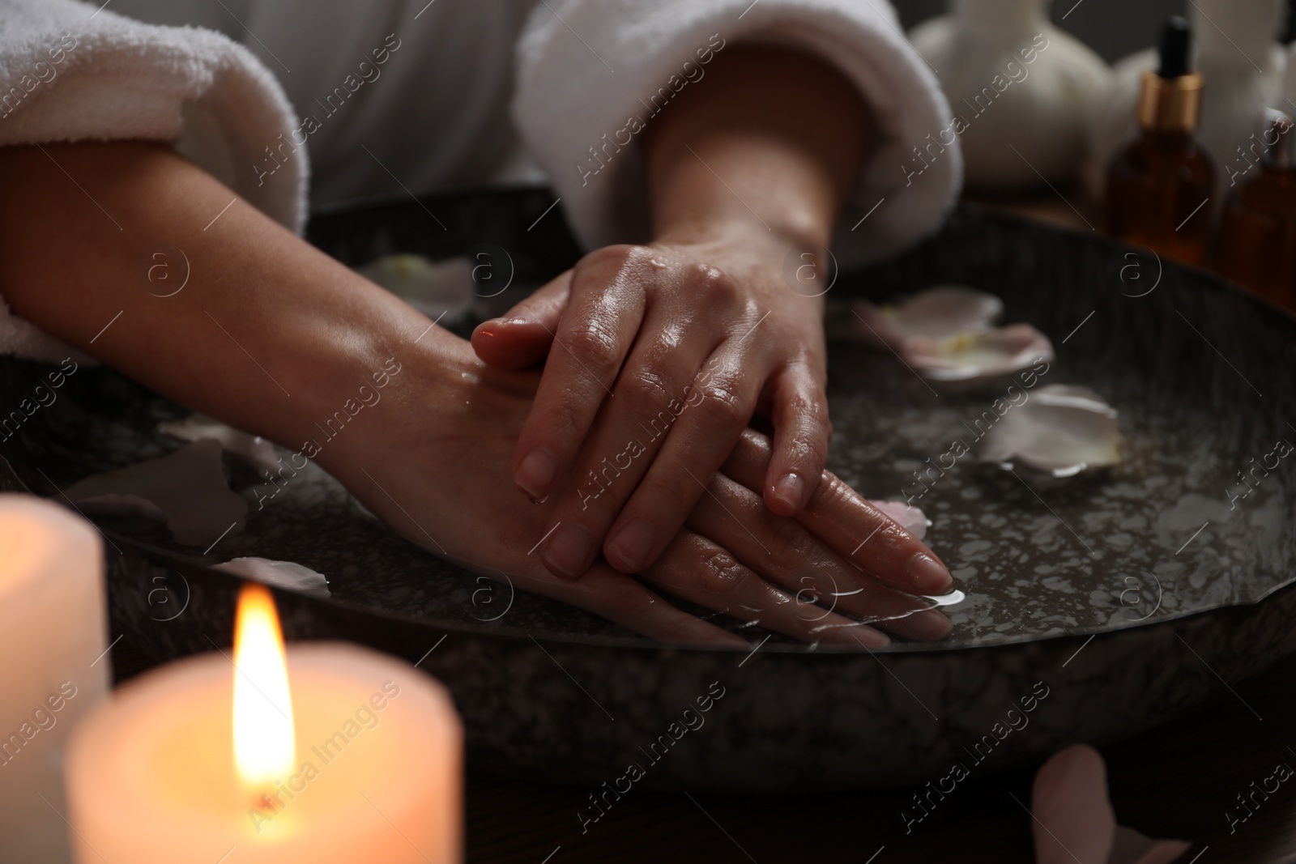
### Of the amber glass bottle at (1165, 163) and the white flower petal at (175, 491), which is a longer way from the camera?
the amber glass bottle

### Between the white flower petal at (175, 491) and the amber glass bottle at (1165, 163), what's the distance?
41 centimetres

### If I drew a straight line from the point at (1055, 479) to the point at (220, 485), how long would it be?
23 centimetres

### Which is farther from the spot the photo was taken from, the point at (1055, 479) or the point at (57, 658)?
the point at (1055, 479)

